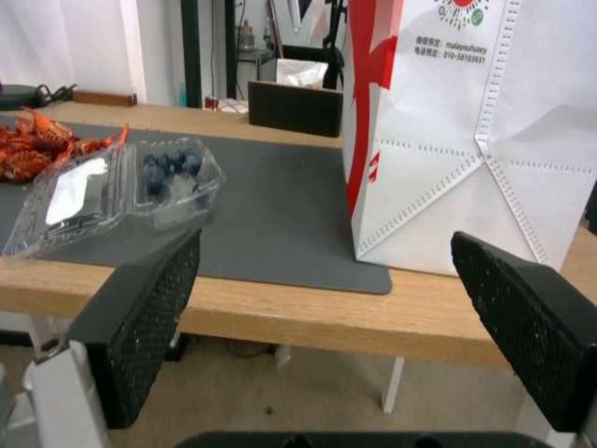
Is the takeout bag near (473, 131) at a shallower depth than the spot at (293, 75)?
Yes.
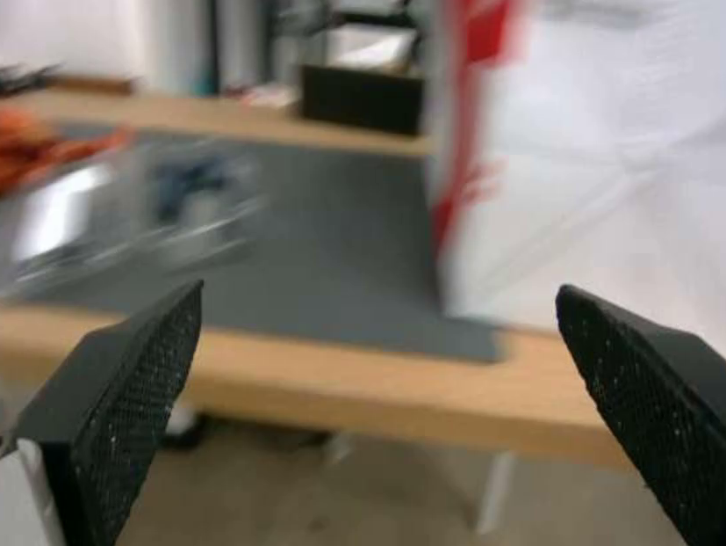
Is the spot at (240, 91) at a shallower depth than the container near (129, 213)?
No.
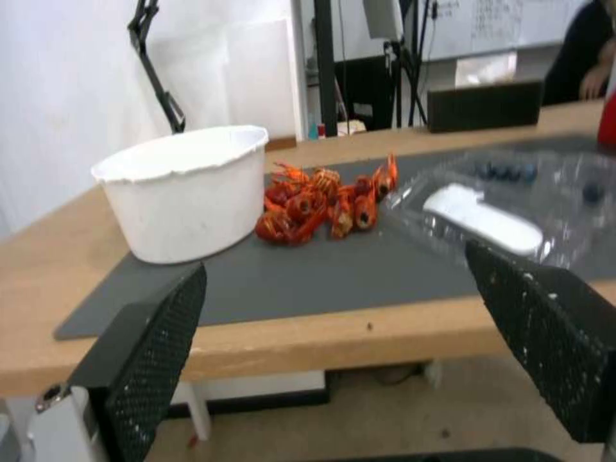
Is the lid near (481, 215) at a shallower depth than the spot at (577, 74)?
Yes.
